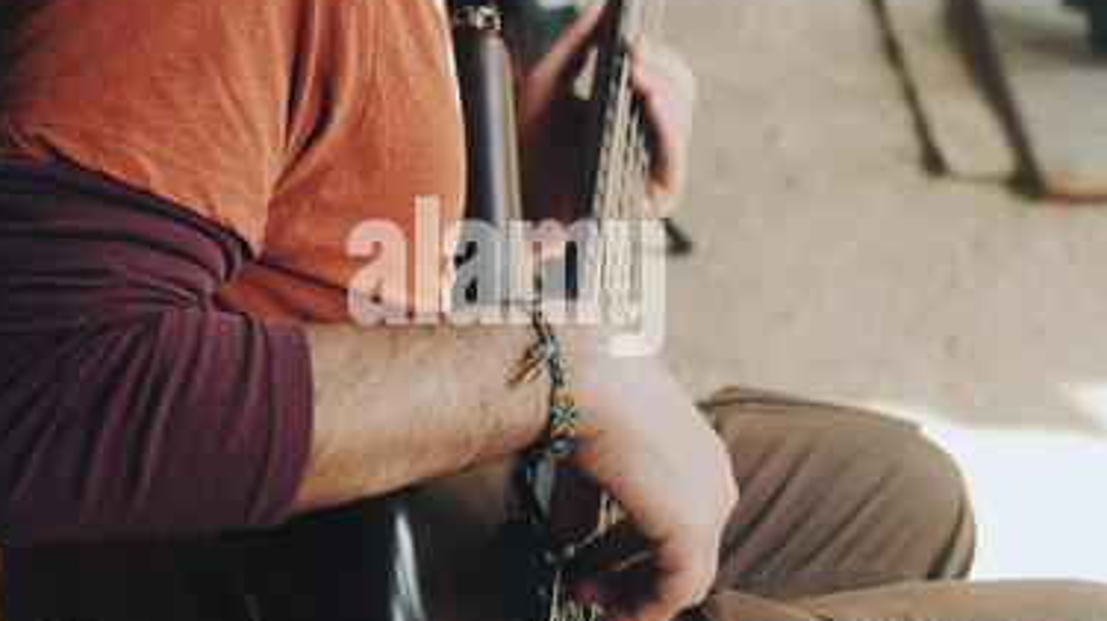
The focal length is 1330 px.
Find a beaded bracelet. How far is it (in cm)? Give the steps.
Pixel: (560, 387)
Edges: (537, 301), (563, 460)
Size in the image = √((563 − 537)² + (460 − 301)²) = 161 px
Real size ≈ 7.1 cm
Depth = focal length × real size / size in the image = 1330 × 7.1 / 161 = 58.7 cm
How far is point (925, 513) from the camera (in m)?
0.86
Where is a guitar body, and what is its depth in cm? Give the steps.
Pixel: (390, 575)
Edges: (245, 593), (507, 560)
Size in the image = √((507 − 245)² + (593 − 560)²) = 264 px
Real size ≈ 11.9 cm
Depth = focal length × real size / size in the image = 1330 × 11.9 / 264 = 60.0 cm
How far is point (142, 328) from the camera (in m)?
0.52
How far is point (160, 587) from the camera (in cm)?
65.2
